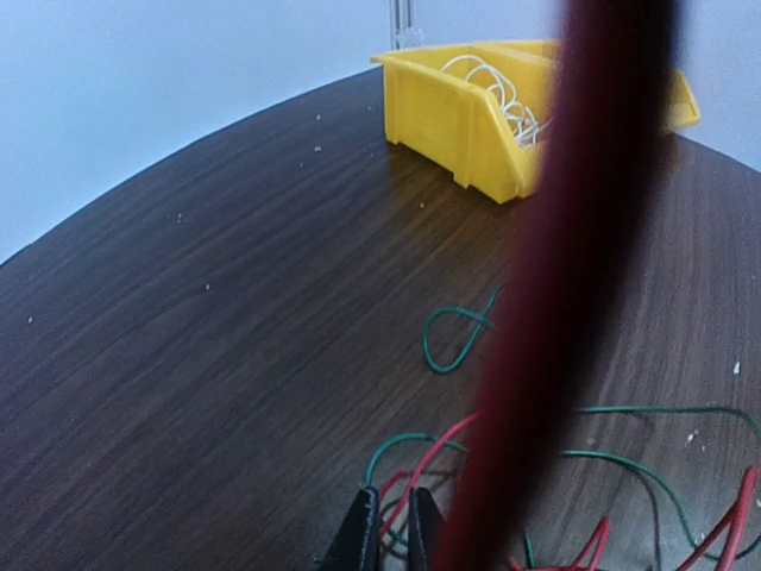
* **required lateral move for the yellow bin at pixel 445,115:** right
* **the yellow bin at pixel 445,115 depth:** 259 mm
